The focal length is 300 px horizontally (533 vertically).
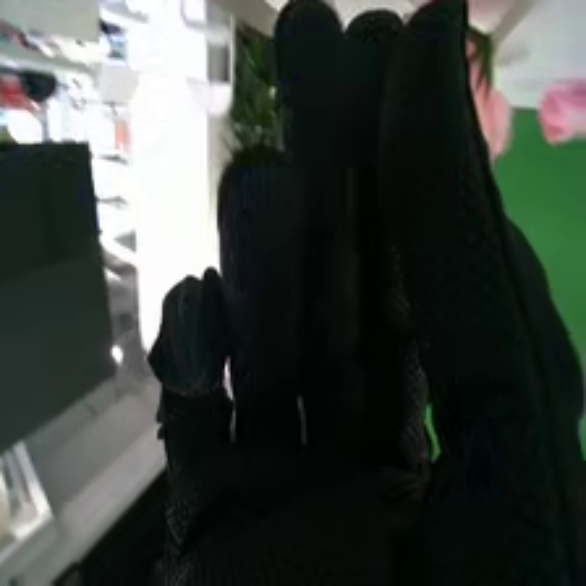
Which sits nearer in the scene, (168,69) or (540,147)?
(540,147)

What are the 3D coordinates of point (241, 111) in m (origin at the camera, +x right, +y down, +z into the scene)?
(-0.494, -0.925, 2.700)

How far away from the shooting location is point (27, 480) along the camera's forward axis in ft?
6.876

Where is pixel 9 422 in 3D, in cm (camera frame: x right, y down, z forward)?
(-59.0, 15.2, 60.4)

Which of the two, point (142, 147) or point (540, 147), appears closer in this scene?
point (540, 147)

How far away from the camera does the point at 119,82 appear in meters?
2.275

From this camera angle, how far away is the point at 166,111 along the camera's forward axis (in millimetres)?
2689

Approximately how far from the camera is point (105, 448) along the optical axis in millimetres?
2581

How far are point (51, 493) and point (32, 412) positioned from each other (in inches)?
86.10

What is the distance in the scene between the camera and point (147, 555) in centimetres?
222.6

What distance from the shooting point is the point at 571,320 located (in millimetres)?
1018

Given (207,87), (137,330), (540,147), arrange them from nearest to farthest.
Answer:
1. (540,147)
2. (207,87)
3. (137,330)

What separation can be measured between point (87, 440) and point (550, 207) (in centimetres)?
329.5

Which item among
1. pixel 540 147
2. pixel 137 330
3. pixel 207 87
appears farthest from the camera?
pixel 137 330

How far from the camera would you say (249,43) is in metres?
2.602

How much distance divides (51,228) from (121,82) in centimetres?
202.7

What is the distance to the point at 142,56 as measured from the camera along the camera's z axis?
2.614 metres

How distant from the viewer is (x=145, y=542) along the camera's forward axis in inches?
89.75

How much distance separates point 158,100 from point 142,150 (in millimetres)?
355

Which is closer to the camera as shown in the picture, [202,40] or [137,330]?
[202,40]

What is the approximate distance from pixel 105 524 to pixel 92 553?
0.398 ft

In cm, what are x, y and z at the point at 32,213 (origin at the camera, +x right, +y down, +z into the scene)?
(-54.8, -9.1, 61.0)

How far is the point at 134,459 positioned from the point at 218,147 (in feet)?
5.582
